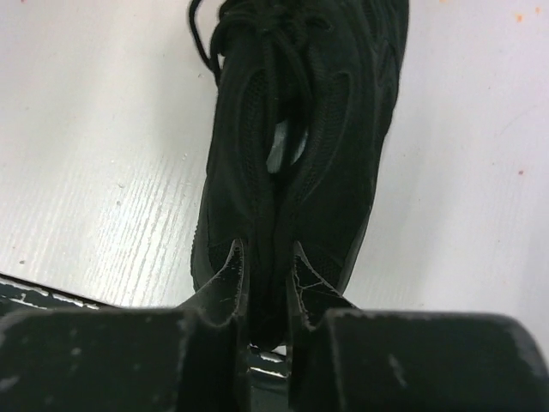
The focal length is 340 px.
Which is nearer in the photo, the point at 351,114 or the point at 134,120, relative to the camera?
the point at 351,114

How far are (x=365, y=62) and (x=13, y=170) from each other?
0.212 meters

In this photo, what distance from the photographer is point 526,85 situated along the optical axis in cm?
24.3

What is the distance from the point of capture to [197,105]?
0.217 metres

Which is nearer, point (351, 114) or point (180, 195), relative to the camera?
point (351, 114)

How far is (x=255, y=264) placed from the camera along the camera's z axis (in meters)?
0.112

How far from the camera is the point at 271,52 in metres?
0.121

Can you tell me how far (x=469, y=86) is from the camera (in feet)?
0.782

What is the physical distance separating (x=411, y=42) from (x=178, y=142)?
177 millimetres

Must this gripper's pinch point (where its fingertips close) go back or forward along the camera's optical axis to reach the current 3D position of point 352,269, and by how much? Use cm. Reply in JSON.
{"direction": "forward", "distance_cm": 6.3}

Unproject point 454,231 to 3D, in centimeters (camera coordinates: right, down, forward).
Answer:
(12.2, 1.6, 22.6)

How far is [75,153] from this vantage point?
0.679ft

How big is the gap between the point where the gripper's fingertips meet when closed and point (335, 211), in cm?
3.2

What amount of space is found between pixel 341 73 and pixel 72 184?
0.172 meters

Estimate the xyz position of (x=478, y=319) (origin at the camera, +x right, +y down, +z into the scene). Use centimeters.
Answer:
(2.1, 1.2, 3.4)

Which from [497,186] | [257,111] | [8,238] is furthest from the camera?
[497,186]

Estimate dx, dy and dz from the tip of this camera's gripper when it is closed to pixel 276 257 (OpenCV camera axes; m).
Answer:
(0.003, 0.001, -0.032)

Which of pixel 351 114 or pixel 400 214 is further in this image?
pixel 400 214

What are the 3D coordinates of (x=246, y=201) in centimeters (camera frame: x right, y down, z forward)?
(-1.0, -0.2, 12.6)

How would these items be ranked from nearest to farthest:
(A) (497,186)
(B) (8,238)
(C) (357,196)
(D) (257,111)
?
(D) (257,111) → (C) (357,196) → (B) (8,238) → (A) (497,186)

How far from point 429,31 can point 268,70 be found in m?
0.180

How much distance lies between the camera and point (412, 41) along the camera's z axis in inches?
9.31

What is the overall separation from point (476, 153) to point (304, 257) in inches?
7.23

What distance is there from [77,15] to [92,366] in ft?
0.840

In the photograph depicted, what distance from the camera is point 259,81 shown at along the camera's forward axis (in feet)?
0.410

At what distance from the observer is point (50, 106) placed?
0.683ft

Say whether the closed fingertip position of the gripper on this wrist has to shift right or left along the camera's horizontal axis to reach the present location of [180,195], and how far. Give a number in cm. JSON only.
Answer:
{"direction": "left", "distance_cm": 5.7}
